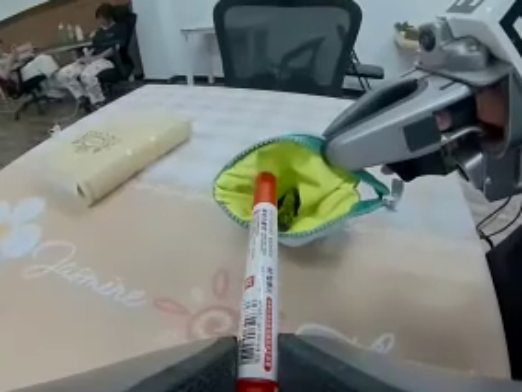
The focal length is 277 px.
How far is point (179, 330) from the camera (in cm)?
22.5
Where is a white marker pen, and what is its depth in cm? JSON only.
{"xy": [260, 278], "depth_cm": 13.1}
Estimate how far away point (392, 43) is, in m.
2.456
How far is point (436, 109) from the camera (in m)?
0.148
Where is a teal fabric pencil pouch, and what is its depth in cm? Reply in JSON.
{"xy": [298, 188], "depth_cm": 19.4}
